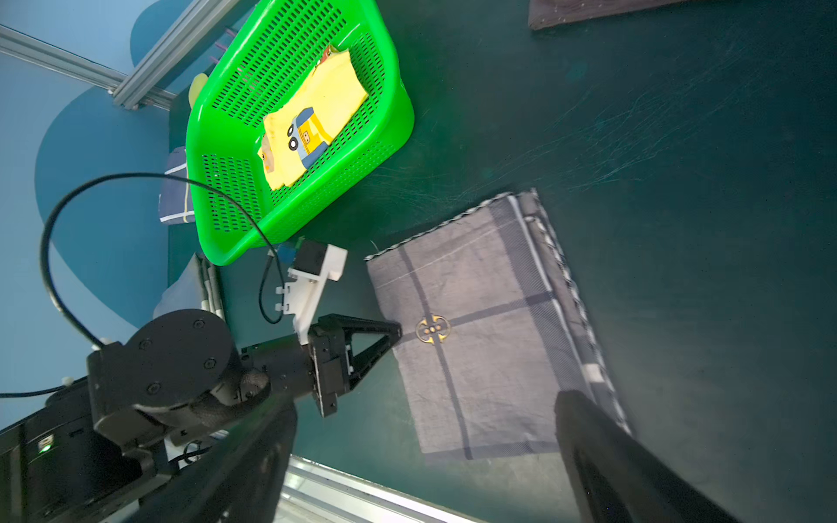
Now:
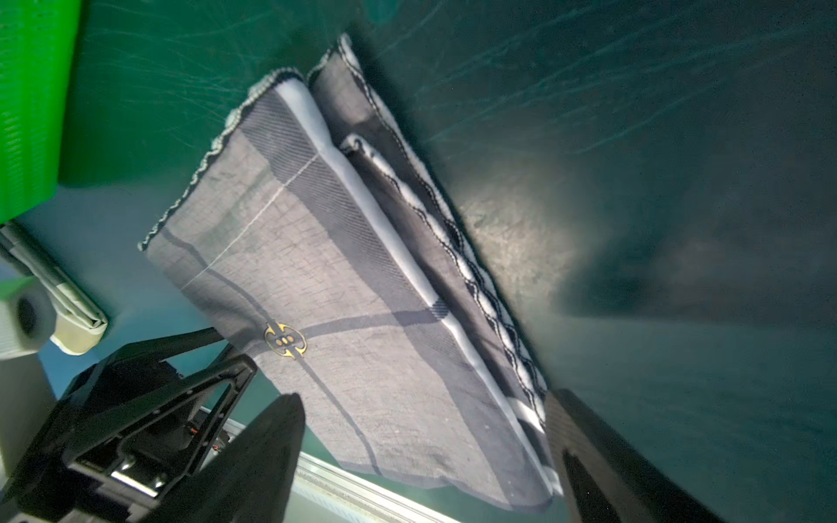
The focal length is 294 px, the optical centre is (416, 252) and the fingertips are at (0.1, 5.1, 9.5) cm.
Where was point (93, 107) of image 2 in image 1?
[344, 204]
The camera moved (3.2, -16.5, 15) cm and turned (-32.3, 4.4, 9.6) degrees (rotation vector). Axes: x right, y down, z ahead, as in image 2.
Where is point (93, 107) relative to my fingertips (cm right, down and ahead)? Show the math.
In image 1: (344, 204)
Lens distortion: small
Without the rotation = (344, 204) rotated by (32.3, -4.4, -9.6) degrees = (266, 10)
Shift in x = 266 − 93 = 173 px
Pixels from centre = 266 − 416 = -150 px
Depth = (focal length × move right − pixels from centre × move ahead) / shift = (294 × 3.2 − (-150) × 15) / 173 = (940.8 − (-2250)) / 173 = 3190.8 / 173 = 18.4 cm
Right of the camera ≈ -20.4 cm
Down from the camera ≈ -8.5 cm
From the fingertips = (right, down, depth) − fingertips = (-20.4, -8.5, 18.4) − (0.1, 5.1, 9.5) = (-20.5, -13.6, 8.9) cm
Between the fingers? no
